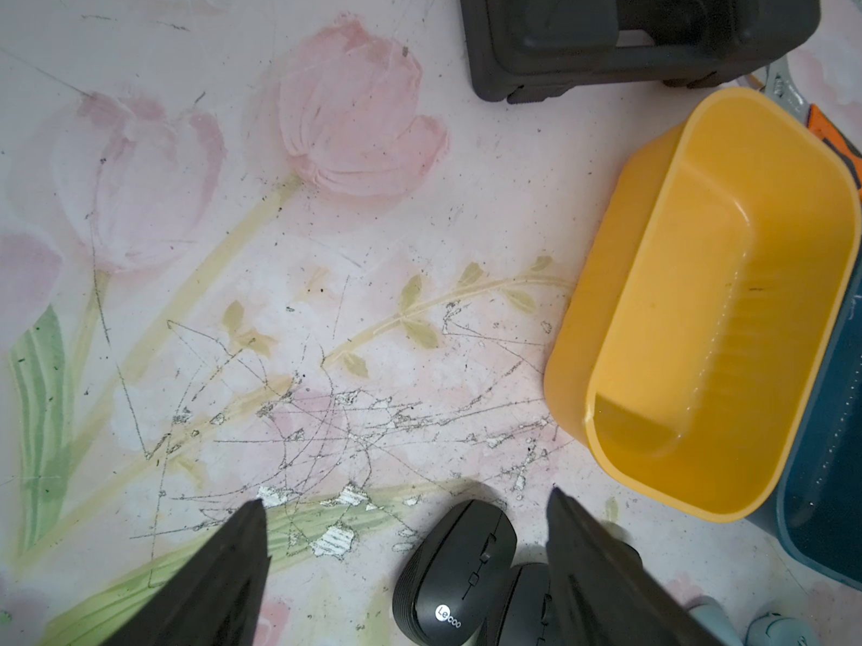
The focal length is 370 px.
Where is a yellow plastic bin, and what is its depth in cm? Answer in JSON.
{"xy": [683, 366], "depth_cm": 29.8}
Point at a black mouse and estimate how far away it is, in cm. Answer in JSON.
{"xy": [454, 574], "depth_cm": 23.5}
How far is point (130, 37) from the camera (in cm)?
21.2
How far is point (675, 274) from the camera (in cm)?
29.4
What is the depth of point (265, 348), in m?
0.232
